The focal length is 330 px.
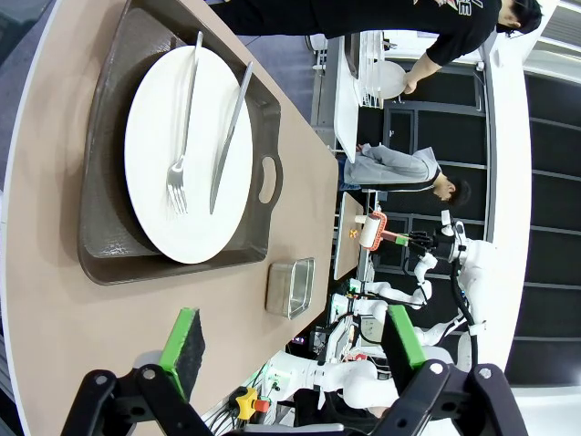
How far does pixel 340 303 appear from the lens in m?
2.36

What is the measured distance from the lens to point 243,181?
0.49 metres

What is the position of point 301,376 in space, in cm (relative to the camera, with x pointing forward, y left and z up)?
(107.9, -3.9, -55.8)

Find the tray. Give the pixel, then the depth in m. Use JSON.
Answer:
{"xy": [108, 227], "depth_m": 0.278}

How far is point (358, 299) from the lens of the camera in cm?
235.7

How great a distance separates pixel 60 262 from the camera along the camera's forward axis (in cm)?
22.8

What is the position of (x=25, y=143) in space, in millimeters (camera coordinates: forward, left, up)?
(186, 197, 56)

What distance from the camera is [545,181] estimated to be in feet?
11.18

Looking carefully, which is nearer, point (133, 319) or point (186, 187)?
point (133, 319)

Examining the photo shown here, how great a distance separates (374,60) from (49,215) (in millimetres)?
1732

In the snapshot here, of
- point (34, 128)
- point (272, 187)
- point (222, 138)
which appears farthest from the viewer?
point (272, 187)

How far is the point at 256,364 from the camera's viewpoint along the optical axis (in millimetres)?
648

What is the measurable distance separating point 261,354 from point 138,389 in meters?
0.62

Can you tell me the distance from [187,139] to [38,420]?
332mm

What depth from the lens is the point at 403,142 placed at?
172.68 inches

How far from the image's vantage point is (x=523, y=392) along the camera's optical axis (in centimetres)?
323.6

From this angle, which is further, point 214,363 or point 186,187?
point 214,363

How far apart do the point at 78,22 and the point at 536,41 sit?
507.8cm
